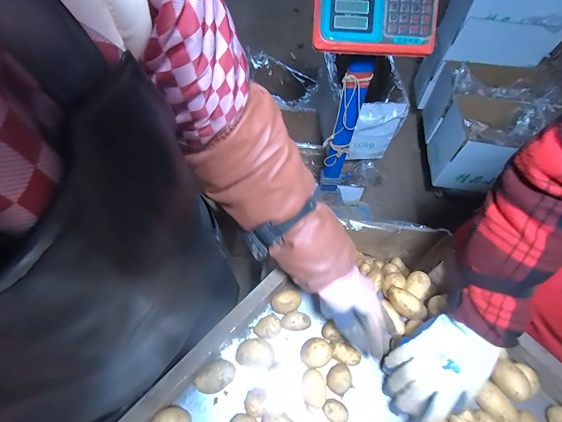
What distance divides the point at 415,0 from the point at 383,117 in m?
0.496

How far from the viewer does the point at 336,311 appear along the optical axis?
0.394 m

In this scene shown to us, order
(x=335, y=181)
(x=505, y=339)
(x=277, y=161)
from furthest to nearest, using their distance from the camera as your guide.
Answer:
(x=335, y=181)
(x=505, y=339)
(x=277, y=161)

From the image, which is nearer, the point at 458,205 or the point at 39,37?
the point at 39,37

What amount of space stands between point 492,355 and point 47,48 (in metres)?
0.525

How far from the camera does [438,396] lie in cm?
38.2

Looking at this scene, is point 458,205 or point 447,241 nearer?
point 447,241

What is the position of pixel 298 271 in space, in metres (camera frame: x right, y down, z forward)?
(0.023, 0.083, 0.393)

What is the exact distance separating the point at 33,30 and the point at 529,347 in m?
0.649

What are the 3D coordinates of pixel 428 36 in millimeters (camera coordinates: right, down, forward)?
(302, -357, 584)

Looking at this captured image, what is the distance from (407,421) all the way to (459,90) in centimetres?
140.9

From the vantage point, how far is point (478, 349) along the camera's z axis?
379 millimetres

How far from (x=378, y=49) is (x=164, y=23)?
0.530 m

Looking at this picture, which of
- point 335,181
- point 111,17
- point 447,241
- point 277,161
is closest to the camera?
point 111,17

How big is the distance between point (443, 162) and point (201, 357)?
4.053ft

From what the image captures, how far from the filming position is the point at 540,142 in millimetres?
310

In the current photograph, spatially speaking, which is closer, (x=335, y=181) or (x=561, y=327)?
(x=561, y=327)

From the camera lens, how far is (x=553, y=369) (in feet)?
1.391

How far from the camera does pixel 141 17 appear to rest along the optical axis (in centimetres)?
16.6

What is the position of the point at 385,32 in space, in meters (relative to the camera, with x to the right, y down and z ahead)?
(0.216, -0.367, 0.588)

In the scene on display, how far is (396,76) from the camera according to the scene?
1073mm

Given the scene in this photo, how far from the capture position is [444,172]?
122.7 centimetres

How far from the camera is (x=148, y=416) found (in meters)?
0.389
